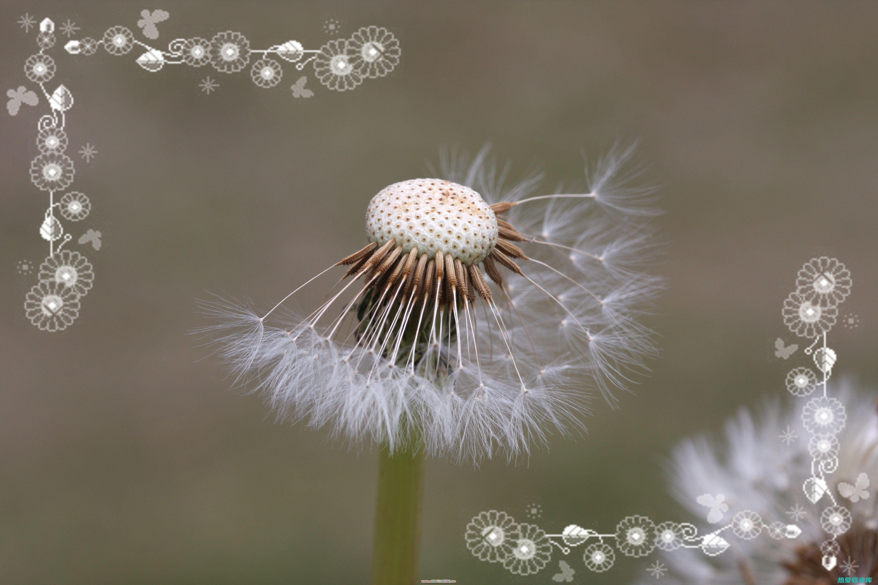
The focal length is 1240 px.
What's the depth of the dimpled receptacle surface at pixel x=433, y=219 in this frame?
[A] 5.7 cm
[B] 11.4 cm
[B] 11.4 cm
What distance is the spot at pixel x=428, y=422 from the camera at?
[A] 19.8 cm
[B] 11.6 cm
[B] 11.6 cm
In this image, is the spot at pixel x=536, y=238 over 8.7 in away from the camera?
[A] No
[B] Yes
[A] No
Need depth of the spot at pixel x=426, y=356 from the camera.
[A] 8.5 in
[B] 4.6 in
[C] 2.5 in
[B] 4.6 in
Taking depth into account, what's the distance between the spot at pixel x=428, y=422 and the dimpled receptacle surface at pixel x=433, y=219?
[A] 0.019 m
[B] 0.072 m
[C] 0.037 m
[A] 0.019 m
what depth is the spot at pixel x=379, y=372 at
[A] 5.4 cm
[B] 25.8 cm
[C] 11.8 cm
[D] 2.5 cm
[C] 11.8 cm
